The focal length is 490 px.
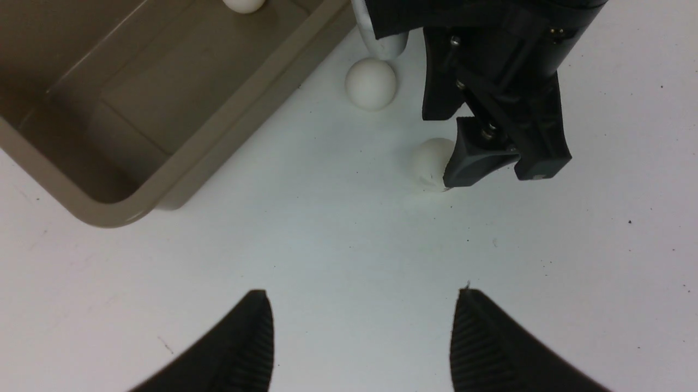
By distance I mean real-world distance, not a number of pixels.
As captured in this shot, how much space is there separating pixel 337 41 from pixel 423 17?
0.215m

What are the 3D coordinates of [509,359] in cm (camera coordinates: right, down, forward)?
(2.7, 2.7, 8.5)

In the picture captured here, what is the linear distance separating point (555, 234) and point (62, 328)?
1.221ft

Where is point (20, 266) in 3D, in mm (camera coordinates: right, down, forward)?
(-256, 50, 383)

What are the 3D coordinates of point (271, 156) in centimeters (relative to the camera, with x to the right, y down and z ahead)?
(-6.6, -3.7, 40.2)

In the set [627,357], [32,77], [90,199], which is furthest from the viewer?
[32,77]

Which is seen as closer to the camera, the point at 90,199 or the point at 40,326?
the point at 90,199

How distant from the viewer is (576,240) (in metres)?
0.366

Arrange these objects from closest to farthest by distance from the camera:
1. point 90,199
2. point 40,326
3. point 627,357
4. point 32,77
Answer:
1. point 90,199
2. point 627,357
3. point 40,326
4. point 32,77

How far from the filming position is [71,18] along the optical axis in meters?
0.406

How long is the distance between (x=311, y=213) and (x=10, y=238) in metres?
0.240

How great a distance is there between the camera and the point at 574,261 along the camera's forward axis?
1.185 ft

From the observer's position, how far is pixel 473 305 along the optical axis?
4.12 inches

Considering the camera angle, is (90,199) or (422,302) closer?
(90,199)

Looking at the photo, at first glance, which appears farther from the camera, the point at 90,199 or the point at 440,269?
the point at 440,269

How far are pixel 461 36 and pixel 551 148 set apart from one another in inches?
2.81

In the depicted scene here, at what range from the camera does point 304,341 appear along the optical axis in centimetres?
35.3

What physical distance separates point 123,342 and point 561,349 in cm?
31.2

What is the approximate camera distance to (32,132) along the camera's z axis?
0.333 m

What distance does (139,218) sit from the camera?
0.296 m

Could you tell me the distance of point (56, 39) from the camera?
0.407 meters

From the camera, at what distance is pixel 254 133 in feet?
1.342

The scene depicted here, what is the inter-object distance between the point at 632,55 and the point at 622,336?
0.764 ft
